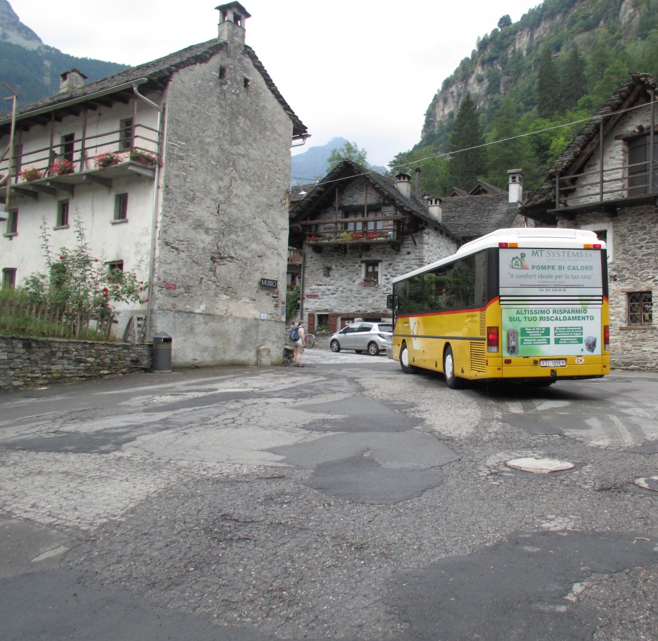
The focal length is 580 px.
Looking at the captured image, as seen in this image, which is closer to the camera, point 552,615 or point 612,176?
point 552,615

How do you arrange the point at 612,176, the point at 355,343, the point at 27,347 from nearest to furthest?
the point at 27,347, the point at 612,176, the point at 355,343

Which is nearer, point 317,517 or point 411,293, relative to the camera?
point 317,517

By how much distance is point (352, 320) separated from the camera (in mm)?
34438

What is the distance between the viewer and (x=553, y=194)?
22.1 metres

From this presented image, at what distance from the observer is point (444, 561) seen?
3.60m

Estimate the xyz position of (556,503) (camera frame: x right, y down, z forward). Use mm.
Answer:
(1820, 1466, 4672)

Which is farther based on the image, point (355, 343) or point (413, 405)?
point (355, 343)

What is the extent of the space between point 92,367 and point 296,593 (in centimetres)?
1343

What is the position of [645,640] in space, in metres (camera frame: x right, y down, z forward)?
(1.49, 1.50, 2.74)

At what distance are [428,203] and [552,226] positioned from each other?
604 inches

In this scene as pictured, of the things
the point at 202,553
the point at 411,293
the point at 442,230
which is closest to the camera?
the point at 202,553

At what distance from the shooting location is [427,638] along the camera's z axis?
2775 millimetres

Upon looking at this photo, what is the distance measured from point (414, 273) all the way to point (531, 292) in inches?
233

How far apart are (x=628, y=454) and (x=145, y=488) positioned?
501cm

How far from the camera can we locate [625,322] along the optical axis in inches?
811

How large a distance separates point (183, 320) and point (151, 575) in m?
15.7

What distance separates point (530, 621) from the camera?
2.90m

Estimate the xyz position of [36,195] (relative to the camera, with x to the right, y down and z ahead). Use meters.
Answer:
(-10.98, -4.69, 21.91)

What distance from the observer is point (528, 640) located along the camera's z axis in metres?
2.75

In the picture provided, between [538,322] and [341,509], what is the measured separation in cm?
724

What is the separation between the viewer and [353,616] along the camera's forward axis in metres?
2.99

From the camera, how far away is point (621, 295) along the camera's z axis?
67.8 feet
